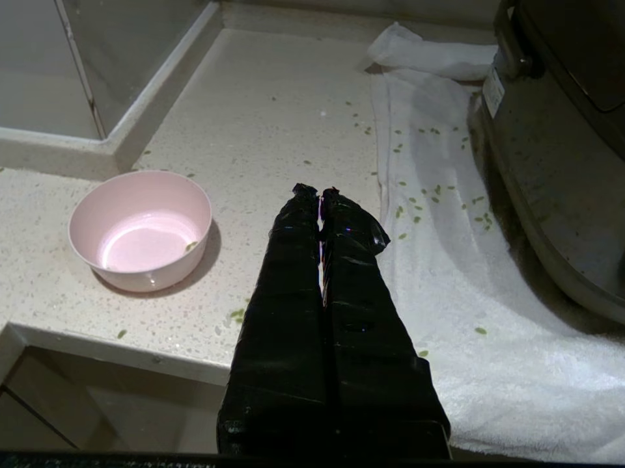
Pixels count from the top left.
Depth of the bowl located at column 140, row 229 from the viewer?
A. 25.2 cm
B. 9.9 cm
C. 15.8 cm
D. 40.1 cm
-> D.
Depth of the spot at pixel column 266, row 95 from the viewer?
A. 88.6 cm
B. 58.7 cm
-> B.
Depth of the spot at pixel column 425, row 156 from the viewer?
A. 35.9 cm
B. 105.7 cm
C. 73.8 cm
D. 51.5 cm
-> D.
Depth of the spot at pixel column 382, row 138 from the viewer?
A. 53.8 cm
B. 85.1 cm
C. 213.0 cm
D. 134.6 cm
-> A.
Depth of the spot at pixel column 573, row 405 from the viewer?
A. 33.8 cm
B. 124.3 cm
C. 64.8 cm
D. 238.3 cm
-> A.
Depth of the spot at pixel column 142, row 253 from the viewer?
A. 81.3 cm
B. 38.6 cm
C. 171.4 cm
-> B.
